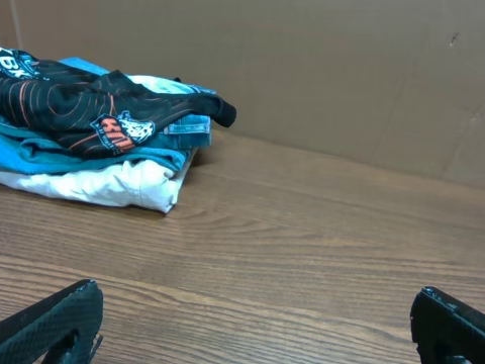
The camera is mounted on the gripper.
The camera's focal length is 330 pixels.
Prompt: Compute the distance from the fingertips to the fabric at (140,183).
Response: 0.281 m

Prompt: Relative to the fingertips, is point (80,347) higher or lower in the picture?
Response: lower

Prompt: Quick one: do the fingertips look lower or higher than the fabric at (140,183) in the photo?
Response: lower

